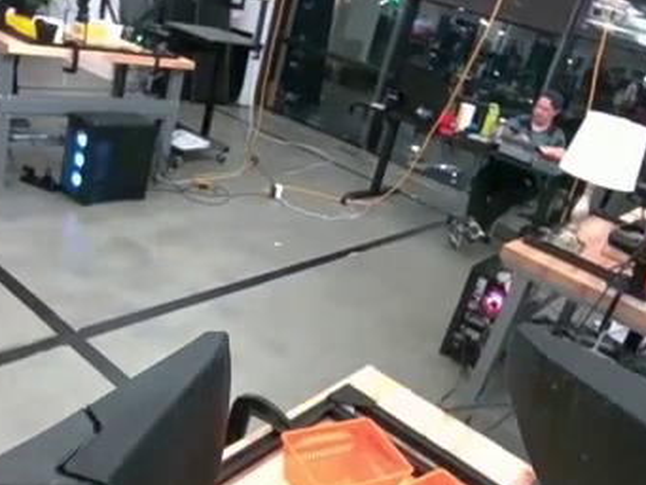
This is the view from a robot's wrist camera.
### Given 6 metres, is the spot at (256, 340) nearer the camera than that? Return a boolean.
true

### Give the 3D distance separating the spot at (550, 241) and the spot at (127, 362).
1.70 metres

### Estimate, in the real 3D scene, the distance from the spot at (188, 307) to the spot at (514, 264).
1.58 metres

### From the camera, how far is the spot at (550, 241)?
2.27 metres

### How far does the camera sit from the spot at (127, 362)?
2.45 metres

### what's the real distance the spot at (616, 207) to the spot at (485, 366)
0.82 metres

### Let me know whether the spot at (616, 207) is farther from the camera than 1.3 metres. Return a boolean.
true

